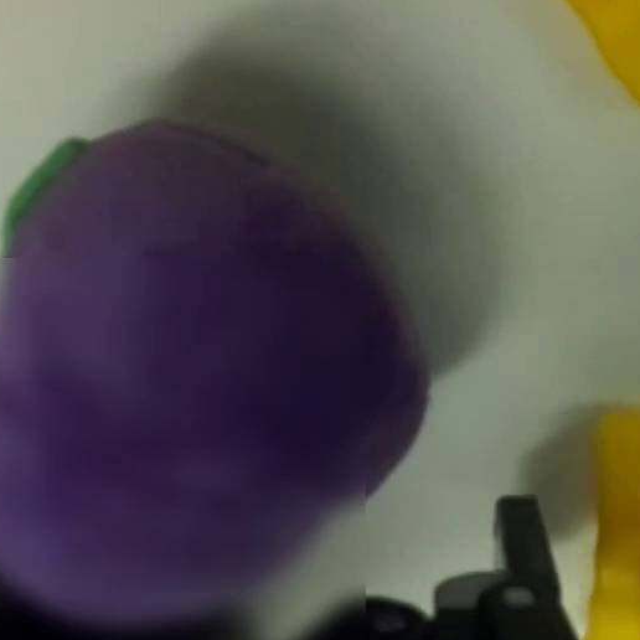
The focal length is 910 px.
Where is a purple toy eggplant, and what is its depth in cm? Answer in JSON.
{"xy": [196, 380], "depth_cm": 12.0}
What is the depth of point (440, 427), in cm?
18.0
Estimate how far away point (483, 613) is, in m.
0.12
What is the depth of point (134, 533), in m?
0.13
